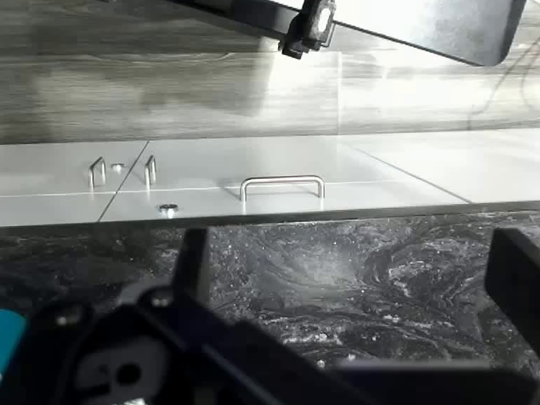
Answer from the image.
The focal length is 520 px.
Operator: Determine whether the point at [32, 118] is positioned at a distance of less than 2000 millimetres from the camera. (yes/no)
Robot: yes
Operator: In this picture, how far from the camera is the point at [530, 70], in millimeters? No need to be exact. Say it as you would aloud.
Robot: one thousand one hundred eighty-five millimetres
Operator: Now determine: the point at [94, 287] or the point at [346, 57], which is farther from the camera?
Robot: the point at [346, 57]
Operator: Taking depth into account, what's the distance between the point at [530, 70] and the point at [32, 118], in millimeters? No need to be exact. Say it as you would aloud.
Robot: one thousand ninety-five millimetres
